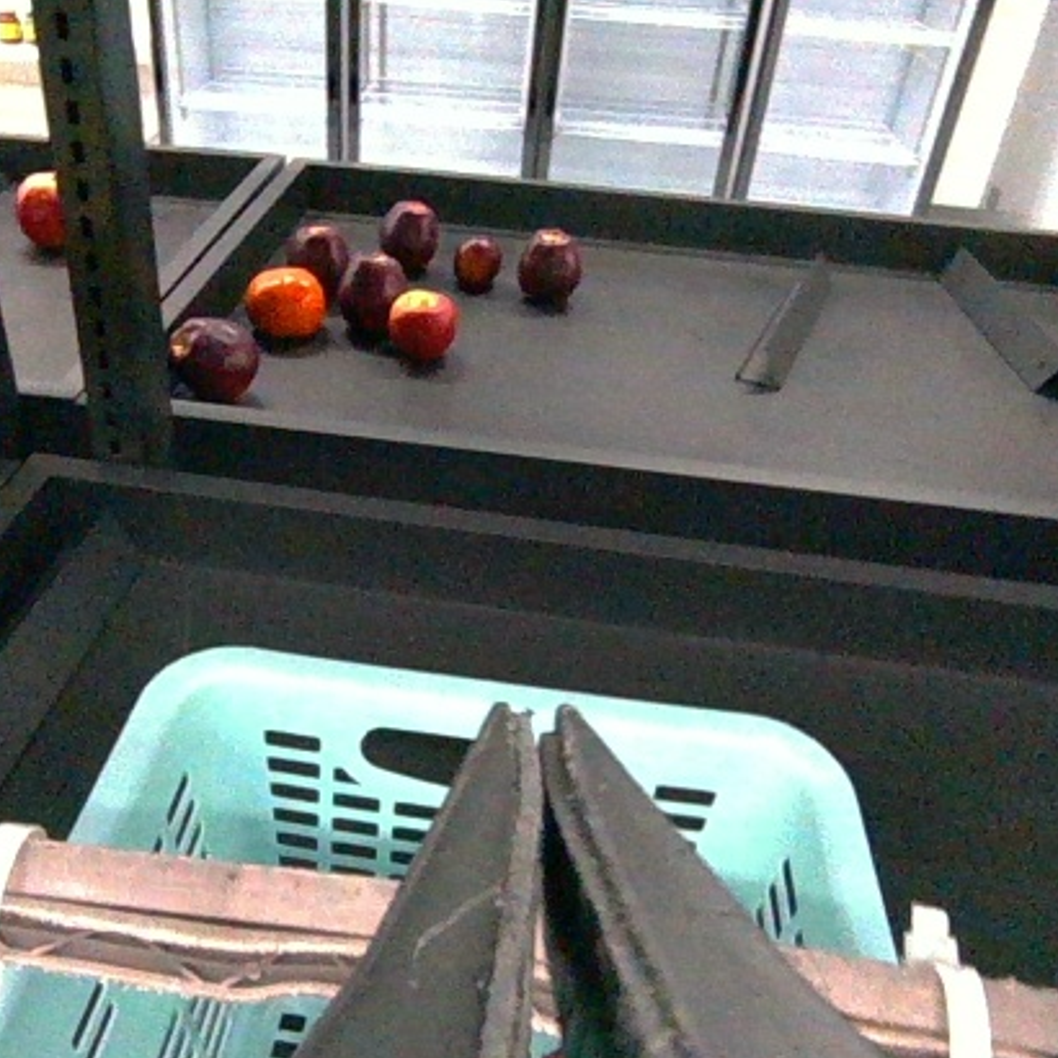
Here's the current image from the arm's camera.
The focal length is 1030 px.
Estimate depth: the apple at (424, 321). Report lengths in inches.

42.4

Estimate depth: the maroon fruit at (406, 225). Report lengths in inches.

49.4

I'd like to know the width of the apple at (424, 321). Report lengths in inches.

2.7

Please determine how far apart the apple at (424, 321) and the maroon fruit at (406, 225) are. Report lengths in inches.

9.3

